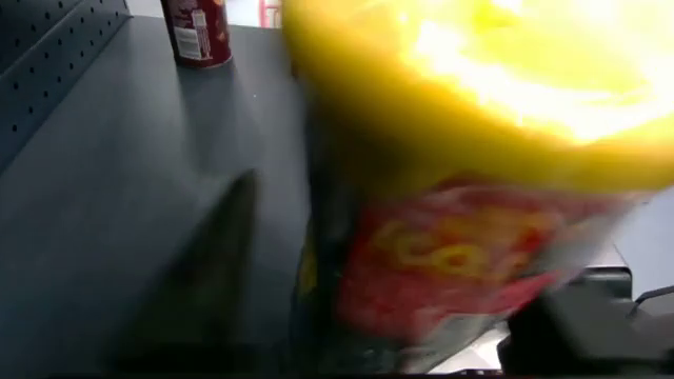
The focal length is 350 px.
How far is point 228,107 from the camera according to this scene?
36.2cm

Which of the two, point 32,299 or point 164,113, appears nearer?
point 32,299

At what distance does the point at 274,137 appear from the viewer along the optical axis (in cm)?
33.4

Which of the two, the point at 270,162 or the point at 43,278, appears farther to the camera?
the point at 270,162

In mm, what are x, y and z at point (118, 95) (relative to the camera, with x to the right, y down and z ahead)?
(-229, -105, 369)

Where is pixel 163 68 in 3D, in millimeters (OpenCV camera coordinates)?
(-199, -146, 406)

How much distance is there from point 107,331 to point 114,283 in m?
0.032

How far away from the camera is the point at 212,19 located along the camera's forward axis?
0.367 m

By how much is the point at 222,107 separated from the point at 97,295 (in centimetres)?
21.1

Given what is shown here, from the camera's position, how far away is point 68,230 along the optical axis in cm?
25.4

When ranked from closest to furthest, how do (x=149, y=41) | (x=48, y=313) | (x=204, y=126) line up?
(x=48, y=313) < (x=204, y=126) < (x=149, y=41)

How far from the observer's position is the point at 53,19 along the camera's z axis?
1.137ft

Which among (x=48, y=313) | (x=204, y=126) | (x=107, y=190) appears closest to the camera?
(x=48, y=313)

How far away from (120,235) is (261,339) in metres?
0.133

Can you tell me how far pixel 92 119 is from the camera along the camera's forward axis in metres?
0.340

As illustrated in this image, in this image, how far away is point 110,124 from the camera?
336mm

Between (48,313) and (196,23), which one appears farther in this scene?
(196,23)

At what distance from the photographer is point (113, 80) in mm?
386

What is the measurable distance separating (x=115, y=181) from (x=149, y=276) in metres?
0.103

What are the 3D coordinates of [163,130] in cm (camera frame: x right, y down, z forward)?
(-16.4, -6.2, 33.5)

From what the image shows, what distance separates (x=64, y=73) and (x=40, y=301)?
0.260 meters

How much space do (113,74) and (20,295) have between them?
0.890 ft

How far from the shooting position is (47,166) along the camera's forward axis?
29.5cm
